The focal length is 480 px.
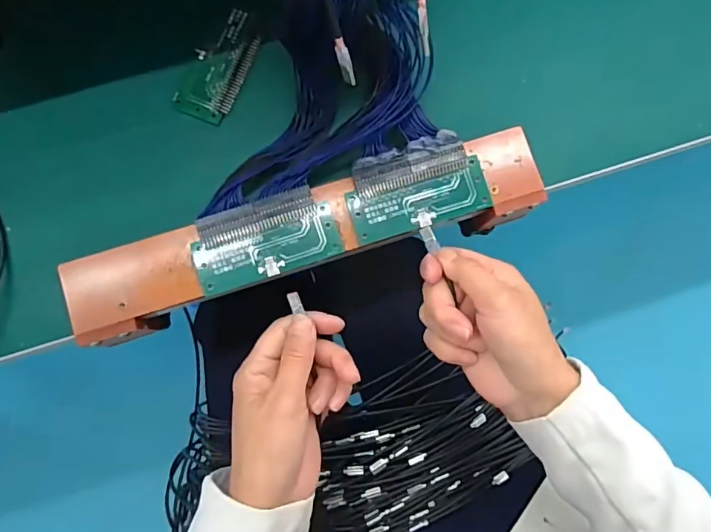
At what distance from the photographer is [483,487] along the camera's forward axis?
1.379 feet

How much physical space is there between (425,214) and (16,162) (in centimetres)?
29.5

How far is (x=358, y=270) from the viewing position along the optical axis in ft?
1.695

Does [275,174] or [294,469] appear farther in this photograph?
[275,174]

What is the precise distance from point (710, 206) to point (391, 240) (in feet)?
4.681

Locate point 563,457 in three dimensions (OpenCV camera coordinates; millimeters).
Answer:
(134, 124, 310)

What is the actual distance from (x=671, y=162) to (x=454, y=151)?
1.333 meters

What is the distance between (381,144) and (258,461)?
0.724ft

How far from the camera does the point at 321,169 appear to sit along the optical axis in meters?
0.335

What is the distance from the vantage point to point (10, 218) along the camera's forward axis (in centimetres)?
33.8

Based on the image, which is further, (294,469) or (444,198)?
(444,198)

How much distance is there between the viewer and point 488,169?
1.133ft

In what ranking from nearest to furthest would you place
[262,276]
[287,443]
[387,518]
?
[287,443], [262,276], [387,518]

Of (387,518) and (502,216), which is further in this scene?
(387,518)

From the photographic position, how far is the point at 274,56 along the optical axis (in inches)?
13.50

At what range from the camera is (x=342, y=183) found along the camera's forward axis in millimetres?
335

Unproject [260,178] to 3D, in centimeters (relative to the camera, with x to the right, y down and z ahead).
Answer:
(-6.6, -6.1, 33.3)

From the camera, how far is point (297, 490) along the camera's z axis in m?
0.296

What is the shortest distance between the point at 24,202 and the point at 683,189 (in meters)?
1.583

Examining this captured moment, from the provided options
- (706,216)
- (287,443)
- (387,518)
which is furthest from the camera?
(706,216)

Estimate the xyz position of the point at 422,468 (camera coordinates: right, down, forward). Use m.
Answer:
(0.058, 0.175, 0.415)

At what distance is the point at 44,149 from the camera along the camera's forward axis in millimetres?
352

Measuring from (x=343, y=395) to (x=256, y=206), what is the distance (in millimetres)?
142
